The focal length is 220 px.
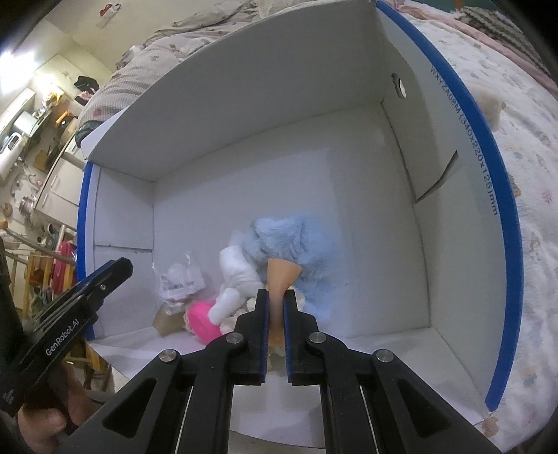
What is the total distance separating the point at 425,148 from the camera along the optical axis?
10.7 centimetres

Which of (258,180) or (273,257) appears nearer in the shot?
(273,257)

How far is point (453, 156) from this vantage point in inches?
2.90

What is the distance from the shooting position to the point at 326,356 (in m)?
0.067

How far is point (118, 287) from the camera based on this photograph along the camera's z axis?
0.681 ft

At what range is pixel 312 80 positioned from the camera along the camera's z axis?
14.1cm

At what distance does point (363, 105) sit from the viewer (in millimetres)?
168

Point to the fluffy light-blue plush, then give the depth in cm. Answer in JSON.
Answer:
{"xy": [296, 244], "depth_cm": 13.9}

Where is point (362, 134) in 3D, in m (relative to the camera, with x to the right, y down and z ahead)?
(0.079, -0.100, 0.170)

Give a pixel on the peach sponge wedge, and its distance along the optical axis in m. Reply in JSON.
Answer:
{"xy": [281, 275], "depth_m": 0.124}

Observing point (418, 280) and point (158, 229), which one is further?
point (158, 229)

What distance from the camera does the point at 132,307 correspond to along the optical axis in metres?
0.224

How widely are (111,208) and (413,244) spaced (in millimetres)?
333

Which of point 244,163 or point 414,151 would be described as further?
point 244,163

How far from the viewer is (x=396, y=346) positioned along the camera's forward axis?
0.425 ft

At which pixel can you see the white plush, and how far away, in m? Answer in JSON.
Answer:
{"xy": [237, 275], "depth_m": 0.148}

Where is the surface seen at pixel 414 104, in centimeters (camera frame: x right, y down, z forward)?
(9.0, -9.0, 9.8)

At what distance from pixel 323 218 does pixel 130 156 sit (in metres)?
0.236

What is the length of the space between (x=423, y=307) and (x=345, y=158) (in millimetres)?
146

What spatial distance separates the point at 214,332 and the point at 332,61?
9.48 inches
